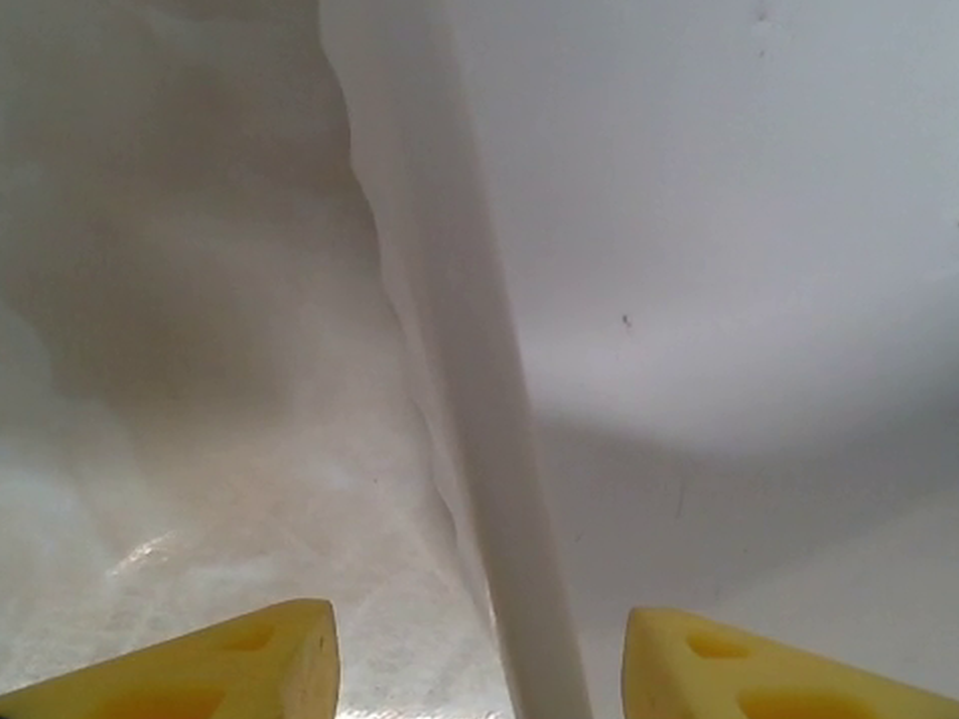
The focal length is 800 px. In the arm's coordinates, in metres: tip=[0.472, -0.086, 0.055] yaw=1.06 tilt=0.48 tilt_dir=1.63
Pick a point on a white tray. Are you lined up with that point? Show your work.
White tray: at (452, 369)
Spot straight below the gripper: (388, 521)
Error right in the picture ≈ 0.010 m
Error up in the picture ≈ 0.024 m
Picture right, in the arm's axes = (cos(yaw), sin(yaw)) = (cos(1.06), sin(1.06)) = (0.489, 0.872)
Picture up, in the arm's axes = (-sin(yaw), cos(yaw)) = (-0.872, 0.489)
Move = error right × picture right + error up × picture up = 0.010 × (0.489, 0.872) + 0.024 × (-0.872, 0.489) = (-0.016, 0.020) m
Target = tip + move = (0.472, -0.086) + (-0.016, 0.020) = (0.456, -0.066) m
Distance to move = √((-0.016)² + 0.020²) = 0.026 m
Lined up (within 0.02 m)? 0.026 ≥ 0.02, so no
